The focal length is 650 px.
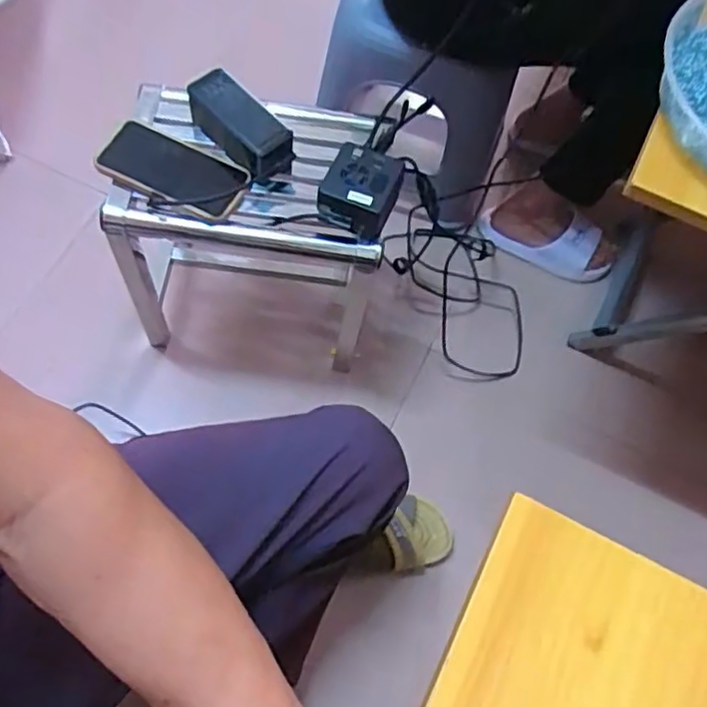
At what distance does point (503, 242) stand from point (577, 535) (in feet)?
2.487

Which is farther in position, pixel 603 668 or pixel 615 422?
pixel 615 422

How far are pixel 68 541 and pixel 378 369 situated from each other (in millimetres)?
747

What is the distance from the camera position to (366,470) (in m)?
0.585

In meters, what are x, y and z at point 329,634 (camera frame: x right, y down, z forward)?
(-0.033, 0.379, 0.849)

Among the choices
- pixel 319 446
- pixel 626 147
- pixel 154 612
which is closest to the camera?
pixel 154 612

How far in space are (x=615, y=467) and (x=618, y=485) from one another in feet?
0.124

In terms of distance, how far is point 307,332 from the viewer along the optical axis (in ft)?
3.371

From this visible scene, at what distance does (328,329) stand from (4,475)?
0.760 meters

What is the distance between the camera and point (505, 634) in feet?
1.330

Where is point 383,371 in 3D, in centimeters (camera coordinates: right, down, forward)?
(4.5, 2.9, 100.6)

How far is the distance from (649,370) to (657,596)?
697mm

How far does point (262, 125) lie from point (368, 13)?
0.967 ft

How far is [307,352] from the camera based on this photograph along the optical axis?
1012 mm

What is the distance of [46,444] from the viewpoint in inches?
11.12

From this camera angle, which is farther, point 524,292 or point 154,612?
point 524,292

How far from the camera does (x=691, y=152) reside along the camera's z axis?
1.855 feet

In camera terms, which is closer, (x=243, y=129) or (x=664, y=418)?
(x=243, y=129)

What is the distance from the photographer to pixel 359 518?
23.36 inches

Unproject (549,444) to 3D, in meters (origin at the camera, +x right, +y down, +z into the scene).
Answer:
(0.290, 0.136, 0.971)

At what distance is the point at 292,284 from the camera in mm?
1042

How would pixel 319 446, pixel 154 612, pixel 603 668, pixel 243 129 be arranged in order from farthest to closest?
1. pixel 243 129
2. pixel 319 446
3. pixel 603 668
4. pixel 154 612

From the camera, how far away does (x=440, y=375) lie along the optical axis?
1.001 meters
